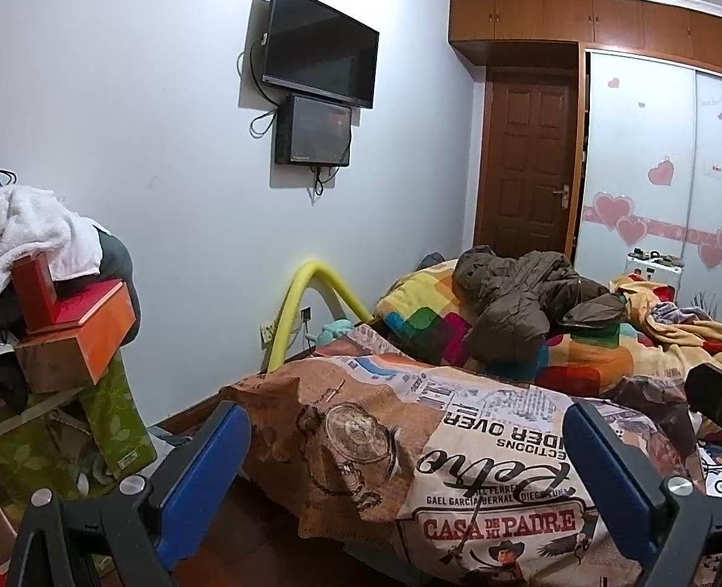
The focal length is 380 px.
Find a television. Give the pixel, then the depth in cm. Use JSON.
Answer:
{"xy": [319, 45], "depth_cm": 134.7}

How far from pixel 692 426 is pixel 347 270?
5.604ft

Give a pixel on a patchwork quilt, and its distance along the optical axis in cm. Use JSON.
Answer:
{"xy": [437, 324], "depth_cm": 114.0}

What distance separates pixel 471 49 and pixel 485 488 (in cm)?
307.7

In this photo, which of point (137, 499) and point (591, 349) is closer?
point (137, 499)

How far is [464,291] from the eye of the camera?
1.186m

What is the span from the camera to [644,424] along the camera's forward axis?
613 mm

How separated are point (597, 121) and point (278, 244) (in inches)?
83.83

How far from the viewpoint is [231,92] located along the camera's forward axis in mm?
1199

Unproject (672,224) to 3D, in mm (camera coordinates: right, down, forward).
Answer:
(1986, -461, 1804)

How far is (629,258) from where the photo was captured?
1786 millimetres

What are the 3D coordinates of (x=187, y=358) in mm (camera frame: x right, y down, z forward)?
(-656, 239, 1300)

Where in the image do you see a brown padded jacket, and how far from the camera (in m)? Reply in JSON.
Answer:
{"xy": [524, 294], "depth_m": 0.907}

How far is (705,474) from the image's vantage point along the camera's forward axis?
19.81 inches

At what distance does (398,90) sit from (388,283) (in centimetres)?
120.5

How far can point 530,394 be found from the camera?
2.551ft

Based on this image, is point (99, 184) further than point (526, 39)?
No

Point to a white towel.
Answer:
(17, 234)

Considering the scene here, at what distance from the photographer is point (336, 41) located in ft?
4.638

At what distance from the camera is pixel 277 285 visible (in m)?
1.623

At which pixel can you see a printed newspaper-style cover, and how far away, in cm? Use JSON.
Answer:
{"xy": [467, 468], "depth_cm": 58.0}
